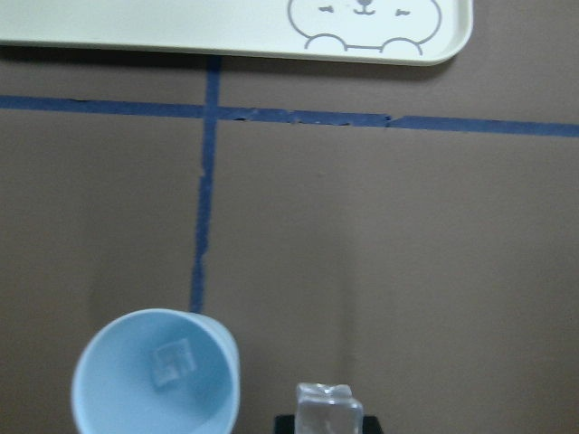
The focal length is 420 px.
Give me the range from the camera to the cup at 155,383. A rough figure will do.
Around 10 inches.
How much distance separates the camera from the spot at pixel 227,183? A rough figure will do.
The spot at pixel 227,183 sits about 12 inches away.
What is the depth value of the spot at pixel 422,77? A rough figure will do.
About 12 inches.
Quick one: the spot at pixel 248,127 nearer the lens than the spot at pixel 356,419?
No.
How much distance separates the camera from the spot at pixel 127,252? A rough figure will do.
Its depth is about 11 inches.
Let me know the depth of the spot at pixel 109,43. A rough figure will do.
The camera is 12 inches from the spot at pixel 109,43.
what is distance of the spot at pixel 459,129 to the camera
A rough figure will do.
Estimated at 12 inches.
